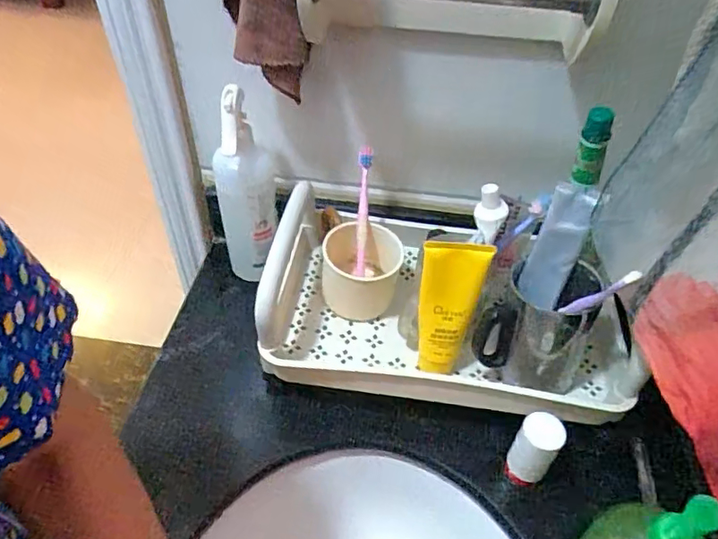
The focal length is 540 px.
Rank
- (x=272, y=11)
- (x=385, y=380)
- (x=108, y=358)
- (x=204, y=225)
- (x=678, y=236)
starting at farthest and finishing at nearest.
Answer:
(x=108, y=358), (x=204, y=225), (x=385, y=380), (x=272, y=11), (x=678, y=236)

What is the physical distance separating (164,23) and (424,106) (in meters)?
0.283

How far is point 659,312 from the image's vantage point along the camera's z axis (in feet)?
1.265

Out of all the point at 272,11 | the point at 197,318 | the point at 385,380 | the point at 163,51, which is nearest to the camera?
the point at 272,11

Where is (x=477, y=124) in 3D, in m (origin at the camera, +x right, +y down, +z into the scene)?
(0.135, -0.164, 0.614)

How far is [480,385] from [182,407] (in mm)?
310

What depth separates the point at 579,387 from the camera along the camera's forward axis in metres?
0.539

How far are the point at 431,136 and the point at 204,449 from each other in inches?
16.64

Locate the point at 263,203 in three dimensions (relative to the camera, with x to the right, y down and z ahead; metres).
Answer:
(-0.104, -0.071, 0.587)

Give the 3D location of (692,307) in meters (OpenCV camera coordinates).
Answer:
(0.220, 0.025, 0.357)

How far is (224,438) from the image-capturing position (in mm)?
551

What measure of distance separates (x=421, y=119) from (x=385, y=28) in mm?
139

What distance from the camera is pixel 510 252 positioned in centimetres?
56.6

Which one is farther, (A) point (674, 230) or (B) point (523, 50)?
(B) point (523, 50)

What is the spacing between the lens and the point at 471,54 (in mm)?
521

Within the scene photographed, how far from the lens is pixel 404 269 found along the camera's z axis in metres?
0.643

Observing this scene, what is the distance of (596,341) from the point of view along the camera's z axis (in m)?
0.564

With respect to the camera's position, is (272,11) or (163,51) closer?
(272,11)

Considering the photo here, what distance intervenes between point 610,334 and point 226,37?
0.496 meters

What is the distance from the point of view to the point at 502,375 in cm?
53.7

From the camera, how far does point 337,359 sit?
557 mm

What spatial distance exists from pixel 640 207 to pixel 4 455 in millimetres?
432

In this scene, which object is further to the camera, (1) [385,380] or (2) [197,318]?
(2) [197,318]
